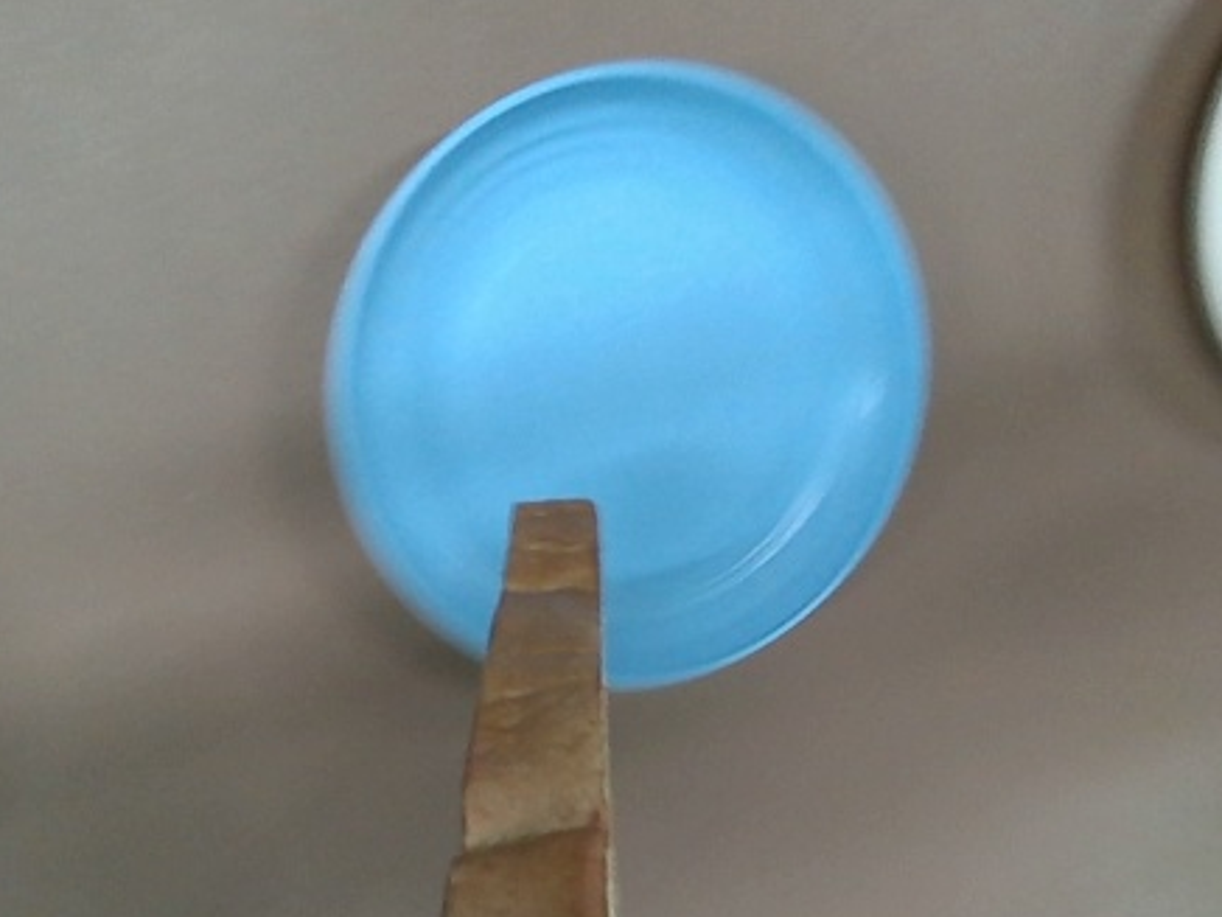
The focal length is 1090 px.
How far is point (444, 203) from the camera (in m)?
0.32
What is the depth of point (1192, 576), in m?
0.47
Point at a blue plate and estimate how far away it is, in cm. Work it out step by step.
Position in the image: (637, 298)
Endpoints: (341, 303), (918, 434)
Span in the image = sqrt((918 - 341)**2 + (434 - 303)**2) = 592 px
Physical span ~ 19.8 cm
Distance from the camera = focal length * physical span / span in the image = 1090 * 19.8 / 592 = 36.5 cm
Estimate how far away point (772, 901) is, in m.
0.47
